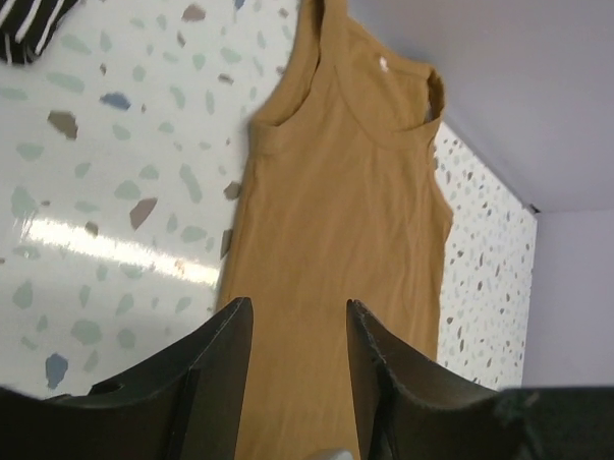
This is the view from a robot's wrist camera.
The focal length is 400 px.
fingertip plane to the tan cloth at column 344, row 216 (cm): 23.3
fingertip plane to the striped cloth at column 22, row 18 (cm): 16.4
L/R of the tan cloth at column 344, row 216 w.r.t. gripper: right
